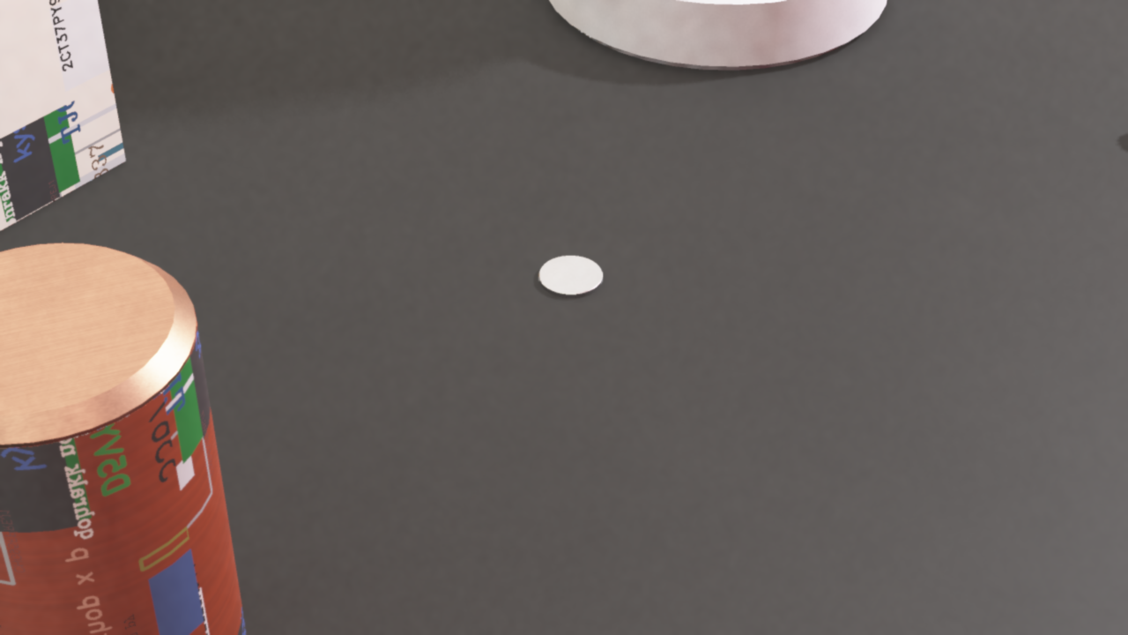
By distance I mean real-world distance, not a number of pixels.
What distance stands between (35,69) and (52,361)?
0.841ft

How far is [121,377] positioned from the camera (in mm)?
360

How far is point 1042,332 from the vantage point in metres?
0.568

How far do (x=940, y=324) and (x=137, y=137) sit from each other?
0.981 feet

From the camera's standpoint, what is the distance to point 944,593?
479 millimetres

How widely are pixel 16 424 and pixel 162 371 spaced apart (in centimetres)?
3.1

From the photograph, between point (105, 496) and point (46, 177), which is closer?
point (105, 496)

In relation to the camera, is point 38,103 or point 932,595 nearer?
point 932,595

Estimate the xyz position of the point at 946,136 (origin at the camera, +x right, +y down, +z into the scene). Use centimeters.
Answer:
(14.2, -6.7, 65.9)

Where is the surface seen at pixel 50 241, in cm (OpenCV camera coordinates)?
(-17.5, -2.6, 60.5)

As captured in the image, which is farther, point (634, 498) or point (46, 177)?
point (46, 177)

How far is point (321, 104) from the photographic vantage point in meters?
0.675

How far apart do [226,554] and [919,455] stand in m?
0.213

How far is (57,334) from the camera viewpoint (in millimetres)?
371

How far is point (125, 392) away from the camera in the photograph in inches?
14.13

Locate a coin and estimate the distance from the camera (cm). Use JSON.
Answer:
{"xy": [570, 277], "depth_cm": 58.7}

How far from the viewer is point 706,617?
47.2cm

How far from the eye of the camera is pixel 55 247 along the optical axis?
0.395 metres
